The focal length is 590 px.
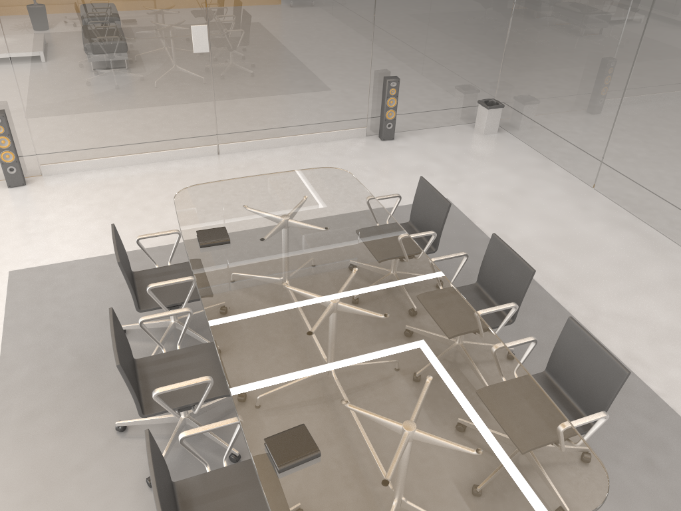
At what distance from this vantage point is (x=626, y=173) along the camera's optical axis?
5564 millimetres

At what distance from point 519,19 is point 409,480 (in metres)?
5.78

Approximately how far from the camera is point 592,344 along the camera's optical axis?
2914 millimetres

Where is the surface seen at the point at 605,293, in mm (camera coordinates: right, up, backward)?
(2043, -295, -4545)

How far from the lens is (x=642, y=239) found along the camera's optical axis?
522 cm

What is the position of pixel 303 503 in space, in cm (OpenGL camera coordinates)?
(-14, -93, -220)

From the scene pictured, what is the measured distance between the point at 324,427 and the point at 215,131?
4.32 m

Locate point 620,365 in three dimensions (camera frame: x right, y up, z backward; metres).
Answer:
(1.31, -0.52, -2.77)

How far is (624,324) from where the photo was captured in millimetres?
4255

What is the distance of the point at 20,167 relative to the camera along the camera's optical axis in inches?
214

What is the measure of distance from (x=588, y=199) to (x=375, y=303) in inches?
139

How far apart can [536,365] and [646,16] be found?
330 centimetres

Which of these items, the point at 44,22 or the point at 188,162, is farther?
the point at 188,162

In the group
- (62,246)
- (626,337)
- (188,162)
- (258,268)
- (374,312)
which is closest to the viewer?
(374,312)

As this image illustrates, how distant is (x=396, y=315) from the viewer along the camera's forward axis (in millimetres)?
3115

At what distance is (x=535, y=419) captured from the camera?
258 centimetres

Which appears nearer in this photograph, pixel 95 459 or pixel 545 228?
pixel 95 459

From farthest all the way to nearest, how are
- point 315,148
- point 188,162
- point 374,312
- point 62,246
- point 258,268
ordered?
point 315,148, point 188,162, point 62,246, point 258,268, point 374,312

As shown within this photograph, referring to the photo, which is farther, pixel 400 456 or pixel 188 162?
pixel 188 162

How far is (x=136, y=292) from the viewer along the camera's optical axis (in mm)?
3622

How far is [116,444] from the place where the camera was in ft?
10.6

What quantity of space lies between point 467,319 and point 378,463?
3.41ft

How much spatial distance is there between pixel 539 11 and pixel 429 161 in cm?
195
